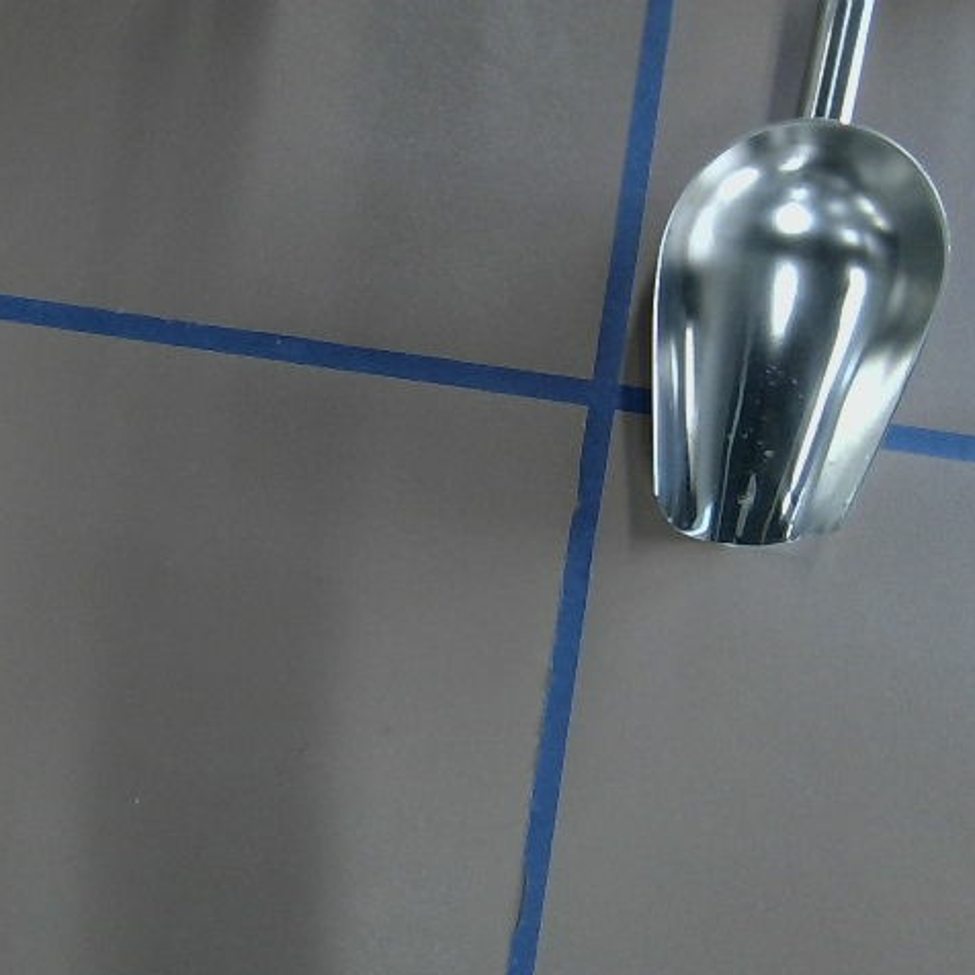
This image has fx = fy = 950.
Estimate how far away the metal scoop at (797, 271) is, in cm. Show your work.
Real size ≈ 16.4 cm
Endpoints: (712, 539), (855, 94)
Apparent size = √((855 - 712)² + (539 - 94)²) = 467 px
Depth = focal length · real size / apparent size = 950 · 16.4 / 467 = 33.4 cm
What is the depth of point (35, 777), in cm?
35.2
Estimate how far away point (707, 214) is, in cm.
32.1
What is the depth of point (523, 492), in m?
0.353
